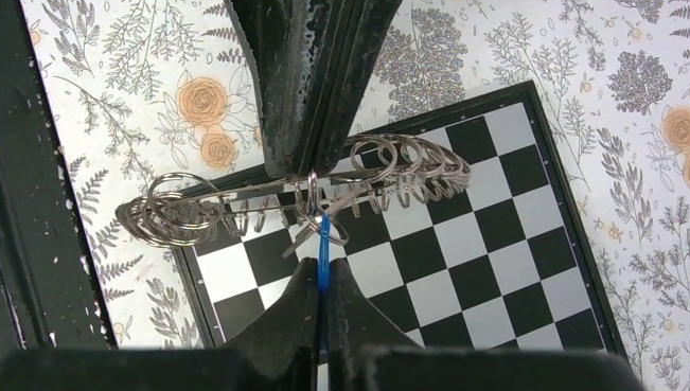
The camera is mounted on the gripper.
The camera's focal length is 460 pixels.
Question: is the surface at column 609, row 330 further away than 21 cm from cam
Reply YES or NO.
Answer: YES

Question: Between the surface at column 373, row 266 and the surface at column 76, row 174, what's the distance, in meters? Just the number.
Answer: 0.240

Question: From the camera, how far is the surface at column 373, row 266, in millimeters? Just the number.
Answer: 353

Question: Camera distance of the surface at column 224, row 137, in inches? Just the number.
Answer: 14.3

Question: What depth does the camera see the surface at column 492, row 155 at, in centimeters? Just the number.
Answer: 37.7

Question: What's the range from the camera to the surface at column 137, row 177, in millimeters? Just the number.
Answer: 351

